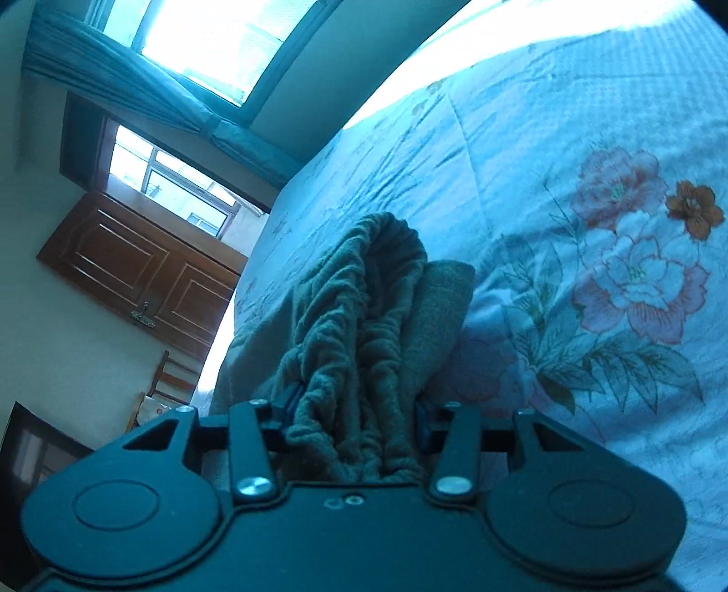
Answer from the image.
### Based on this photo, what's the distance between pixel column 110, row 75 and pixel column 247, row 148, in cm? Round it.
Around 103 centimeters

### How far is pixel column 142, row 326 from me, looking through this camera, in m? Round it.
Around 2.04 meters

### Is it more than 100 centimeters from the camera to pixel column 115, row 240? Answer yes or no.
Yes

